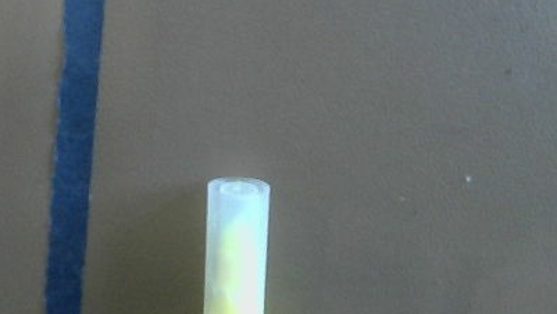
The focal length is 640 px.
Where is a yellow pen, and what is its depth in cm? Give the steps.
Pixel: (235, 200)
Opposite edges: (204, 293), (262, 295)
Apparent size = sqrt((262 - 204)^2 + (295 - 293)^2) = 58 px
Actual size ≈ 1.5 cm
Distance from the camera = focal length * actual size / apparent size = 640 * 1.5 / 58 = 16.6 cm
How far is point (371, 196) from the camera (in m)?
0.171
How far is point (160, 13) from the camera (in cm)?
16.3
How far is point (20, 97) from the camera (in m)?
0.165
